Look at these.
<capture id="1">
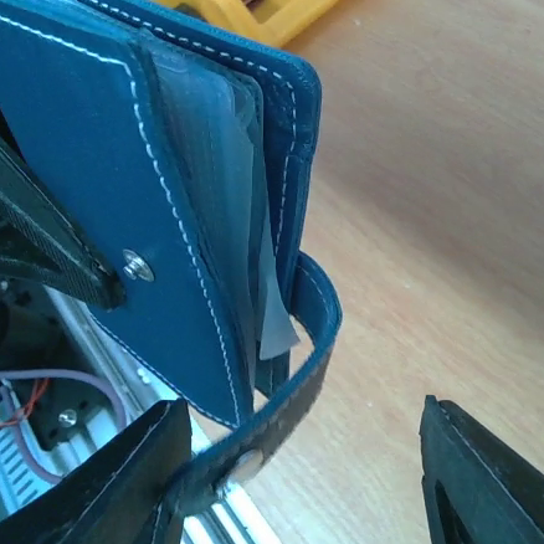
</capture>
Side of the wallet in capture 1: left.
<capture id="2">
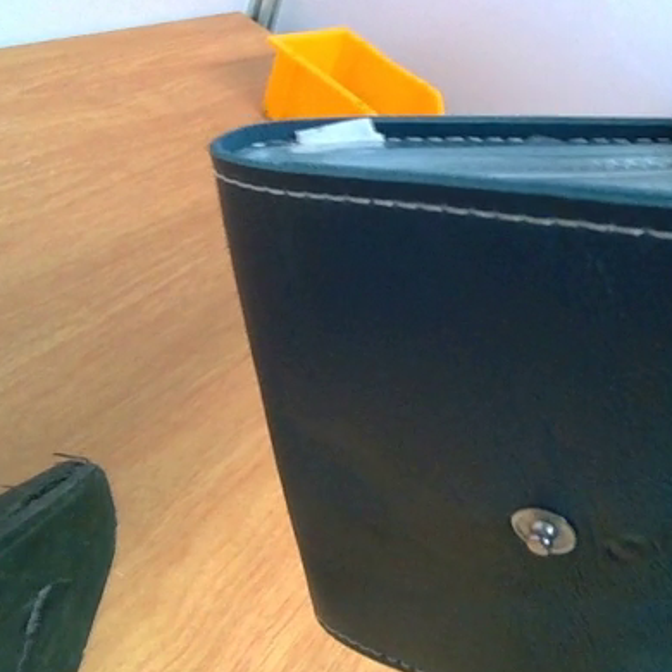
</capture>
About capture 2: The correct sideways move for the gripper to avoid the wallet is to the left.
